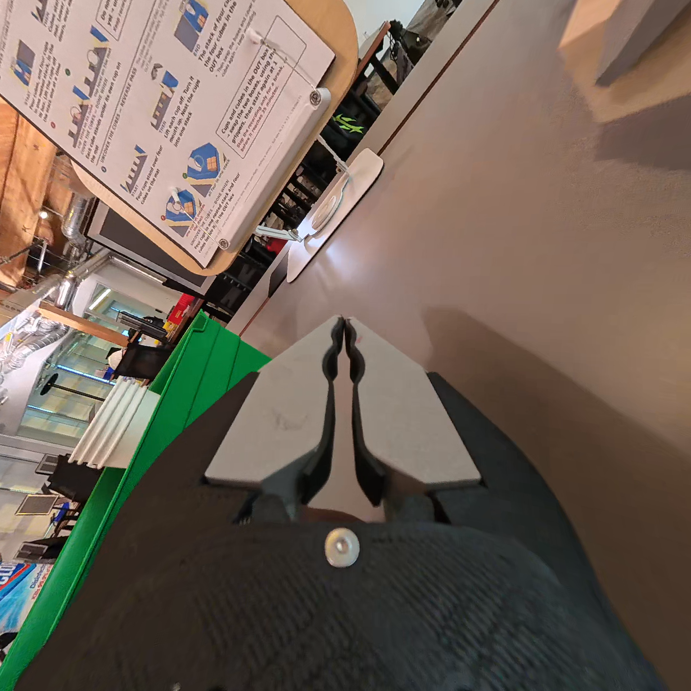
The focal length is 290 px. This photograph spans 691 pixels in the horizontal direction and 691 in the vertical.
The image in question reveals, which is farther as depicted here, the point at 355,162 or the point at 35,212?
the point at 35,212

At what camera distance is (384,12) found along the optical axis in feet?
15.611

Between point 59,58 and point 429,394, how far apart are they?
1.772 feet

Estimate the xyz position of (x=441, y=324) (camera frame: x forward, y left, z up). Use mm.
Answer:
(177, -59, 13)

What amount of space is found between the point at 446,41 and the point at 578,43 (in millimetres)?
333

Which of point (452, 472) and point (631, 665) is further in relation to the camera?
point (452, 472)

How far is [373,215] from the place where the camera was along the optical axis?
0.338 meters

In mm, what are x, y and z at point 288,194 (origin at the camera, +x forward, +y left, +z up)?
(2365, 465, 1235)

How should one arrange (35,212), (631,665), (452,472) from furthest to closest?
(35,212)
(452,472)
(631,665)

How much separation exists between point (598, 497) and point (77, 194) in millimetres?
6645

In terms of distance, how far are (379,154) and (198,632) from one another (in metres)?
0.511

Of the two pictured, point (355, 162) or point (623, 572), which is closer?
point (623, 572)

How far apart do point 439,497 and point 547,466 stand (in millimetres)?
70

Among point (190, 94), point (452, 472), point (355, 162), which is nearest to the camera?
point (452, 472)

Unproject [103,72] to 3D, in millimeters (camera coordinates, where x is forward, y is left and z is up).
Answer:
(324, 271, 305)

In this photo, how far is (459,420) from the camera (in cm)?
7.9

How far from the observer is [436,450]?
0.071 metres

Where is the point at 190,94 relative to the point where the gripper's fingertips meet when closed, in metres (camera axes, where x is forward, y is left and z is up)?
(0.169, 0.172, 0.264)

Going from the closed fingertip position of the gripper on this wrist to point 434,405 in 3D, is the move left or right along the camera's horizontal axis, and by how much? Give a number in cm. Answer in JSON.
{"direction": "right", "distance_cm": 2.6}

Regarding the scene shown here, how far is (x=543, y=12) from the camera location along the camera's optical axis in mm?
250

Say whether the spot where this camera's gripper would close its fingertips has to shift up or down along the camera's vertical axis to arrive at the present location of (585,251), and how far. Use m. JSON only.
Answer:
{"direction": "up", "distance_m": 0.028}

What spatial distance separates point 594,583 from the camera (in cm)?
4.9

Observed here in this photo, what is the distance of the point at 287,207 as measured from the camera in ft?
10.038

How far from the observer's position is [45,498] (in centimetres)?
360.0

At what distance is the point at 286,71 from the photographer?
0.988 feet

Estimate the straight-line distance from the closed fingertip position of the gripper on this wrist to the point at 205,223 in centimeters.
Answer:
32.3

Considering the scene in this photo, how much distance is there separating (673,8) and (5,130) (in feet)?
20.383
